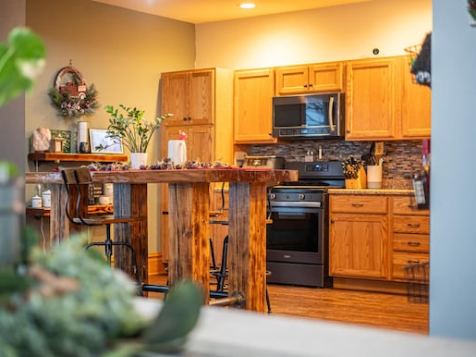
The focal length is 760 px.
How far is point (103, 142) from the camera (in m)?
7.254
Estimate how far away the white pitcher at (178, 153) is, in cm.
464.1
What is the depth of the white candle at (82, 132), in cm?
703.5
